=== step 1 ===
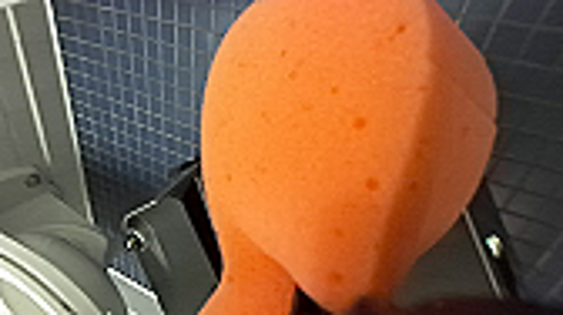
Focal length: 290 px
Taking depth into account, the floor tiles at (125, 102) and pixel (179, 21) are 0.326 metres apart.
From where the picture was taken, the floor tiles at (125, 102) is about 0.868 metres away.
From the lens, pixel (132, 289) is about 1.319 metres away.
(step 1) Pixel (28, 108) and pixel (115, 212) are 0.466 metres apart.
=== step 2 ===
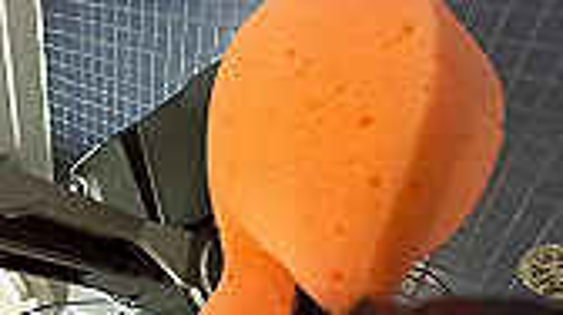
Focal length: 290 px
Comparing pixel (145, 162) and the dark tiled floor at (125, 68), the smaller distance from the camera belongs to pixel (145, 162).
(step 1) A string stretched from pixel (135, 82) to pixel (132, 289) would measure 0.983 metres.
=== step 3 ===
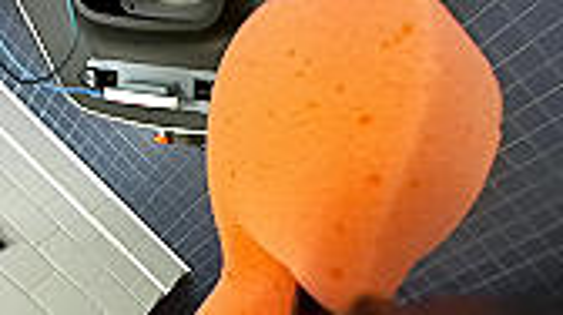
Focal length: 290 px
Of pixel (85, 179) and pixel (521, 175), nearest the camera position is pixel (521, 175).
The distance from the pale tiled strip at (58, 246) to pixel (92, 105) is 0.626 metres.
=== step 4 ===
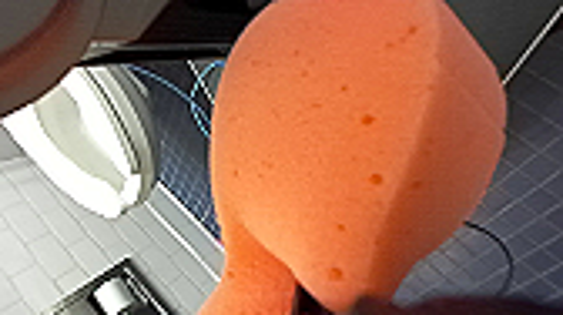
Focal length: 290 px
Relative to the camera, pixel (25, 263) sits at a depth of 1.015 metres.
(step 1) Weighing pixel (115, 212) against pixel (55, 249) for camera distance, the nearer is pixel (55, 249).
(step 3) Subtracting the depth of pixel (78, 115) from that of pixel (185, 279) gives 0.151 metres.
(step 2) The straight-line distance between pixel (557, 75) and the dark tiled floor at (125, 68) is 1.021 metres.
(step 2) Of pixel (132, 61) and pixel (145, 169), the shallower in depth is pixel (145, 169).
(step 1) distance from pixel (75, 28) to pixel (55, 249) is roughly 0.608 metres
